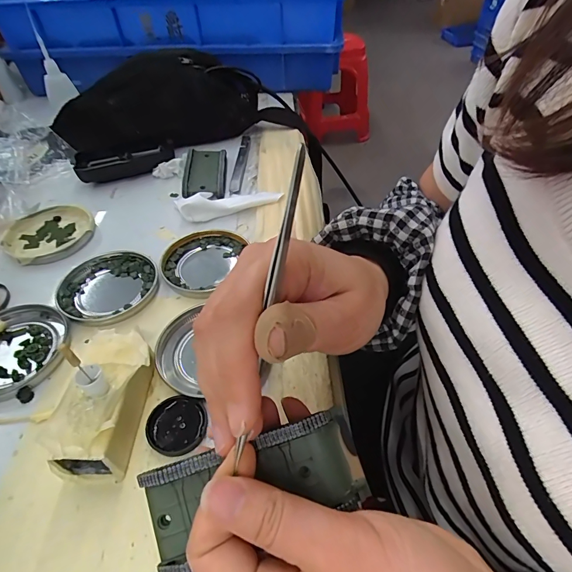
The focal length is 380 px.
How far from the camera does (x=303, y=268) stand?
0.534 ft

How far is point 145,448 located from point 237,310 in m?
0.139

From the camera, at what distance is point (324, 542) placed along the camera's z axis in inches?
5.08

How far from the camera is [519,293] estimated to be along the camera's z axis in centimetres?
17.4

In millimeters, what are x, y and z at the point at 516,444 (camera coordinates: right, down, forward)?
(95, 66, 156)

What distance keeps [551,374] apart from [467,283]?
0.058 metres

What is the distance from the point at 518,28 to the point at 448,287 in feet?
0.478

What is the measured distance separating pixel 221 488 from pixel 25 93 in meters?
0.820

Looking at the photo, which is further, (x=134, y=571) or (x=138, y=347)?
(x=138, y=347)

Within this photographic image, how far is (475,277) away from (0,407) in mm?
302

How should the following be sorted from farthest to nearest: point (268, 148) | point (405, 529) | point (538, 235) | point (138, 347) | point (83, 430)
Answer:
1. point (268, 148)
2. point (138, 347)
3. point (83, 430)
4. point (538, 235)
5. point (405, 529)

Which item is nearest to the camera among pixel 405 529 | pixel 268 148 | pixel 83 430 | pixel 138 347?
pixel 405 529

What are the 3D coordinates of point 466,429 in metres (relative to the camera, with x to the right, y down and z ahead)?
(0.088, 0.070, 0.184)

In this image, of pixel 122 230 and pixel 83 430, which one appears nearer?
pixel 83 430

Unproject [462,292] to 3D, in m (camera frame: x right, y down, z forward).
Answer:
(0.092, 0.003, 0.196)

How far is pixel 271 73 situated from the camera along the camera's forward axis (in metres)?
0.582

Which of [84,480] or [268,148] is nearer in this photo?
[84,480]

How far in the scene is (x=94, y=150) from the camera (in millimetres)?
452

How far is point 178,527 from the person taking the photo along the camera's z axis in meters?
0.166

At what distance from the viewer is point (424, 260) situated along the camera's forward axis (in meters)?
0.220

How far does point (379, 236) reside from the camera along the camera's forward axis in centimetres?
23.4

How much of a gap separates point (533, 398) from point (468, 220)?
0.094 m

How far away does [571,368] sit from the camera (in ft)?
0.486
